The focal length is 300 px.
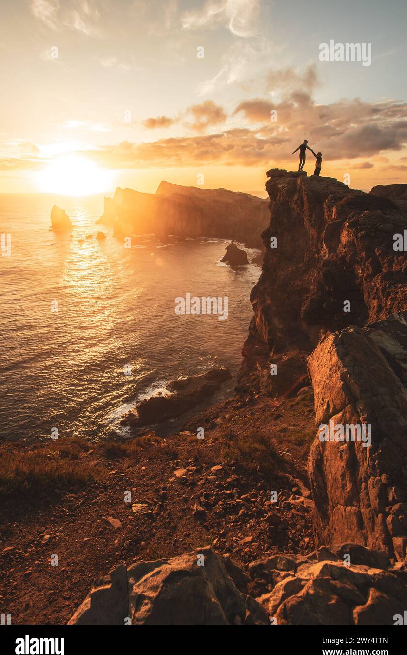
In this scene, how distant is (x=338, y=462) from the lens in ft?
32.0

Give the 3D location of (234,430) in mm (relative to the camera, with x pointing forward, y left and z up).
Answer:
(22650, -2385, -7900)

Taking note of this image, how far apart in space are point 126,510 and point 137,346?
32241mm

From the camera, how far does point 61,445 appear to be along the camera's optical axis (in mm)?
22421

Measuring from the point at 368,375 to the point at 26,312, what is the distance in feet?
196

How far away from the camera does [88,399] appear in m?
33.1

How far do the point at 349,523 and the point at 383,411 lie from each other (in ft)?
11.9

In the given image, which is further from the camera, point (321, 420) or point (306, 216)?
point (306, 216)

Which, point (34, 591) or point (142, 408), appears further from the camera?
point (142, 408)

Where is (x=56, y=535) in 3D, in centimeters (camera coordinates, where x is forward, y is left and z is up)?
(1206, 606, -858)

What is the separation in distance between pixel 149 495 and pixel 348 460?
32.7 feet

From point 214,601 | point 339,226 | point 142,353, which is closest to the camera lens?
point 214,601

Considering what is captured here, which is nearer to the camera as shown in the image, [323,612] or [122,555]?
[323,612]

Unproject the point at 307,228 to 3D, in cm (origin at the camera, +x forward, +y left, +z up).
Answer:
(2987, -1049, 993)

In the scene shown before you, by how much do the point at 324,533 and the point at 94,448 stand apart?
1712cm

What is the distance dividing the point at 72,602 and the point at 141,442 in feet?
46.9

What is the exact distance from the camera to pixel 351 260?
21.3 metres

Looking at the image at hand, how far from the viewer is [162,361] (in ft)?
134

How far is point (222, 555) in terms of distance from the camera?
10448mm

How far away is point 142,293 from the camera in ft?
227

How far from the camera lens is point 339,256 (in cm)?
2291

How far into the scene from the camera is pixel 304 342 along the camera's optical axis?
32.2 meters

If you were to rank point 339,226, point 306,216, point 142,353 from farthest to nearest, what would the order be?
point 142,353 → point 306,216 → point 339,226
